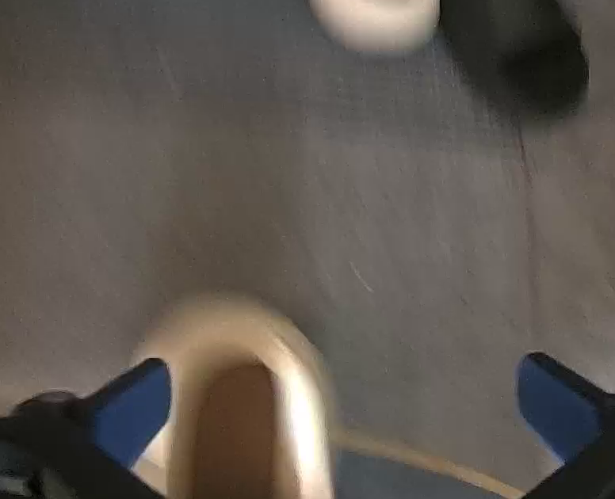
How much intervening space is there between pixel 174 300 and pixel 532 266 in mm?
235

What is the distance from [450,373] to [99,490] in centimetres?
30.6

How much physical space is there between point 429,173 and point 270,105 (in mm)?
113

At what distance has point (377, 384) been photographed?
1.105 feet

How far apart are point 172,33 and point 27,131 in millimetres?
115

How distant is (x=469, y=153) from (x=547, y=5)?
12.2cm

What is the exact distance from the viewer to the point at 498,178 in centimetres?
39.3

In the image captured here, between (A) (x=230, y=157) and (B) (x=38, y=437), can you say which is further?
(A) (x=230, y=157)

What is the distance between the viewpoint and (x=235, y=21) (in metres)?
0.382

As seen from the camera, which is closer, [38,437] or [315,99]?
[38,437]

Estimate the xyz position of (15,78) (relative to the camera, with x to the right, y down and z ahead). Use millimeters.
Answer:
(-191, -111, 340)

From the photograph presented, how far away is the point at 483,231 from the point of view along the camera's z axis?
37.9 cm

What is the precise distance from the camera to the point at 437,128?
1.286 ft

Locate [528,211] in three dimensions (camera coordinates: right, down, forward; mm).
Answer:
(154, -27, 392)

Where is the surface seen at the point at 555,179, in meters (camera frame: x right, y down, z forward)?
(0.181, -0.052, 0.404)

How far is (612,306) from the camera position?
0.387 m

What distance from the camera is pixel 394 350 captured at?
1.129ft

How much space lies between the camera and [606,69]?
1.479 ft

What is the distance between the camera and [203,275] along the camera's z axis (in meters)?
0.333

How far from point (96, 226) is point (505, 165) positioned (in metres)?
0.275

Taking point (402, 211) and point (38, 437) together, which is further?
point (402, 211)
